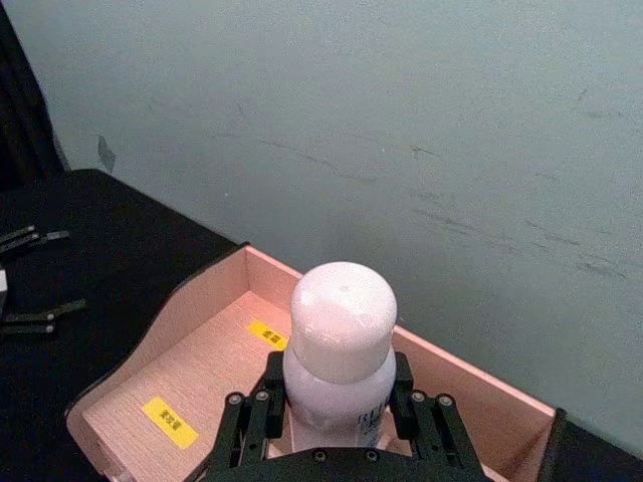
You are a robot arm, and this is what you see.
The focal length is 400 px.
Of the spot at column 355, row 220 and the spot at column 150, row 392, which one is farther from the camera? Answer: The spot at column 355, row 220.
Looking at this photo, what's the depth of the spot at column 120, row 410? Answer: About 11.4 inches.
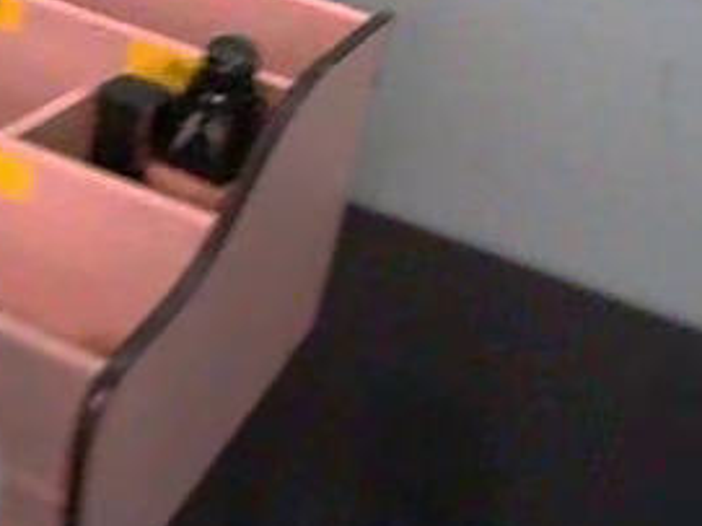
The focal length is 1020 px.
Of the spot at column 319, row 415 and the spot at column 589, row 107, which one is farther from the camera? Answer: The spot at column 589, row 107.
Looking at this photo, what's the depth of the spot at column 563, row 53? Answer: About 18.5 inches.
